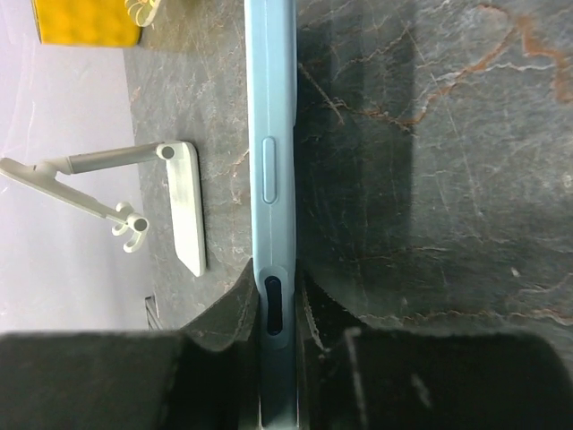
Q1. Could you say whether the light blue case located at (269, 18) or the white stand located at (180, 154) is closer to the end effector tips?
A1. light blue case

